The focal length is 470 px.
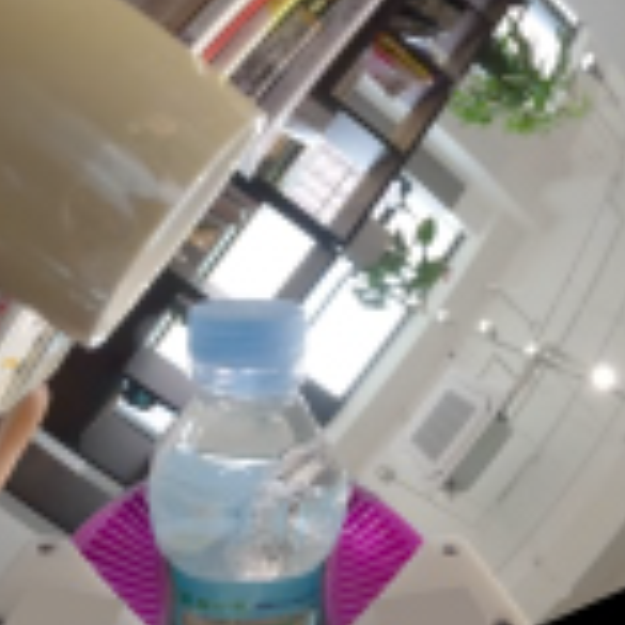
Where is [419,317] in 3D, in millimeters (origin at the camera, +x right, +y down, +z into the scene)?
(1484, 82, 6349)

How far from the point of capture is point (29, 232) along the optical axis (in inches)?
3.00

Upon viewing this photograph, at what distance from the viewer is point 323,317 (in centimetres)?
631.7

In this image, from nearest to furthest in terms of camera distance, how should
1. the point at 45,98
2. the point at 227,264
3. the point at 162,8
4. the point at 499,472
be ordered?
the point at 45,98 < the point at 162,8 < the point at 499,472 < the point at 227,264

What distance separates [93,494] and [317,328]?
464.9 centimetres

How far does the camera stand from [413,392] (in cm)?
609.3

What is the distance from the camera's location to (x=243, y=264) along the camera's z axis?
18.570ft

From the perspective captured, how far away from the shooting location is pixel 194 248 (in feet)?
17.360

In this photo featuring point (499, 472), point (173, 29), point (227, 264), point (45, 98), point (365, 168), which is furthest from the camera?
point (227, 264)

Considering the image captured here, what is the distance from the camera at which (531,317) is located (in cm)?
519.7

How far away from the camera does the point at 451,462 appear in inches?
130.92

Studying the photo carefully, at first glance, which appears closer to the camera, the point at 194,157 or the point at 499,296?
the point at 194,157

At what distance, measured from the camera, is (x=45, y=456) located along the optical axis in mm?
1827

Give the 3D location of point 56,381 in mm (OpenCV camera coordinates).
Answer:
(-865, 250, 1415)

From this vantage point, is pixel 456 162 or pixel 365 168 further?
pixel 456 162

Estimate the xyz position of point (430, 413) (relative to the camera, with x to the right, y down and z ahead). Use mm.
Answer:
(1053, 891, 3977)

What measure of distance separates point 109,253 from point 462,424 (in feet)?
12.321

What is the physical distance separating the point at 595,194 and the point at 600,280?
1.410 meters

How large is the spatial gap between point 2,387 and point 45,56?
0.315m

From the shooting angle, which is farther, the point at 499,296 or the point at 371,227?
the point at 499,296

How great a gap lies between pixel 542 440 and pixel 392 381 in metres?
2.424

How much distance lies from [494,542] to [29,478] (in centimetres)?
378.2

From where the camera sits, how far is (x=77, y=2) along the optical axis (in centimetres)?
7.7
